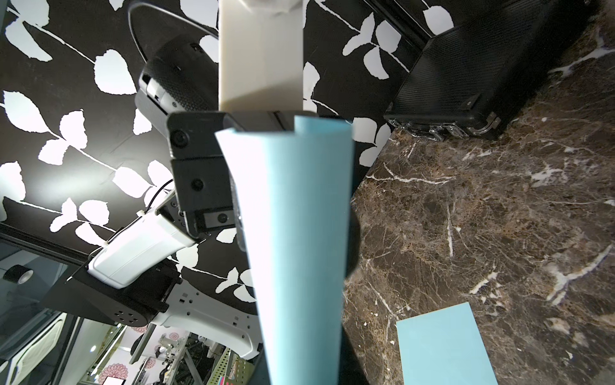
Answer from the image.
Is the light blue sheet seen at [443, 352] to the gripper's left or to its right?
Right
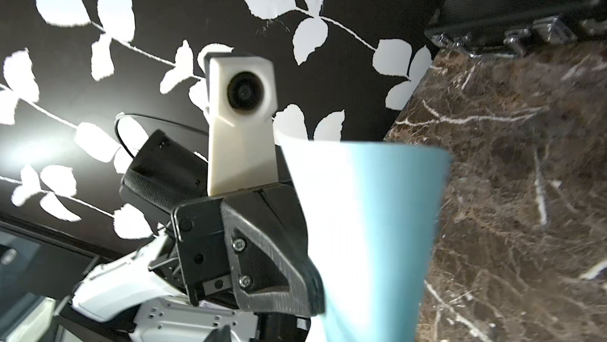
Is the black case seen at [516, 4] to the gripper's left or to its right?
Right
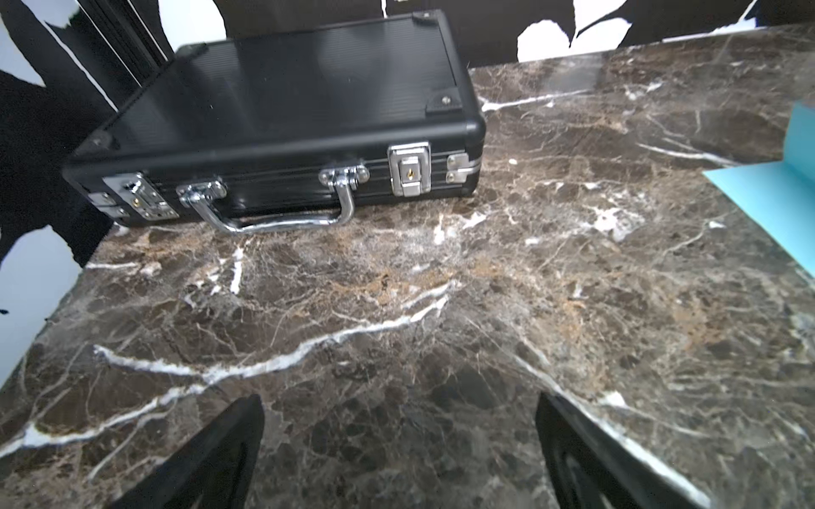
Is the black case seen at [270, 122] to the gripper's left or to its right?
Left
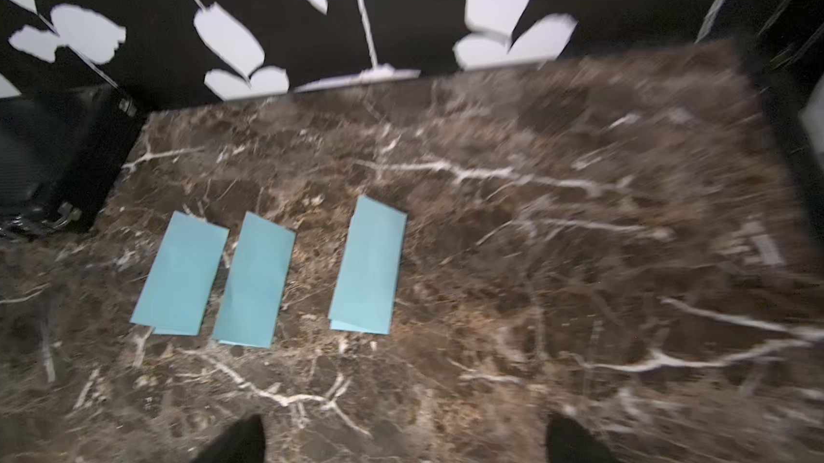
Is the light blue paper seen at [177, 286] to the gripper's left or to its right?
Left
